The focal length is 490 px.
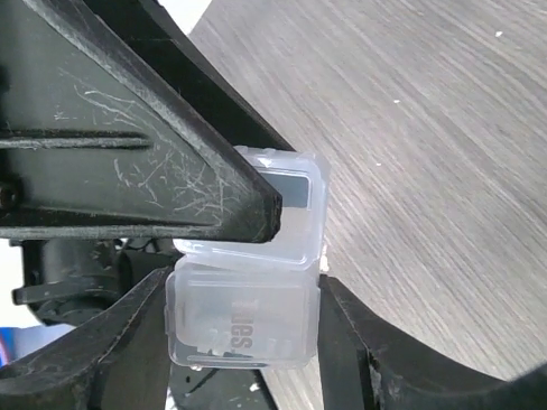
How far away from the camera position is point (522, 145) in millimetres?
283

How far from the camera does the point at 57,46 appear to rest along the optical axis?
0.116 metres

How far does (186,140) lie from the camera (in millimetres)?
115

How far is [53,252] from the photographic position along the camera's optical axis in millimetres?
367

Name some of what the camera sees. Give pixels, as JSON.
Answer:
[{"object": "small clear pill box", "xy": [244, 318]}]

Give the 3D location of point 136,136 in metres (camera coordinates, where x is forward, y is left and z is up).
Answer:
(0.118, 0.034, 0.017)

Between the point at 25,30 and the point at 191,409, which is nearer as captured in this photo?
the point at 25,30

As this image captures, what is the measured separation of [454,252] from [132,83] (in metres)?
0.241

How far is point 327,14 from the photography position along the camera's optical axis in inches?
15.84

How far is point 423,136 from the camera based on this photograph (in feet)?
1.070

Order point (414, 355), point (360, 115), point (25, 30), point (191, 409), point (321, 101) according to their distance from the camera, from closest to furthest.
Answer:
point (414, 355) → point (25, 30) → point (360, 115) → point (321, 101) → point (191, 409)

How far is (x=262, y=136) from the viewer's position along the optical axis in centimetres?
14.2

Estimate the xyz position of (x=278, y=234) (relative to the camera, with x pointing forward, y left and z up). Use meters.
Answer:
(0.125, -0.001, -0.008)

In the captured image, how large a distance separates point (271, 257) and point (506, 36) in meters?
0.252

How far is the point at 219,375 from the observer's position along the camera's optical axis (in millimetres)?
408

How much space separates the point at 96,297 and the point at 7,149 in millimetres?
260

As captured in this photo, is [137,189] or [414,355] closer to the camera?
[414,355]

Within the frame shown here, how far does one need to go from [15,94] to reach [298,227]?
0.081 metres
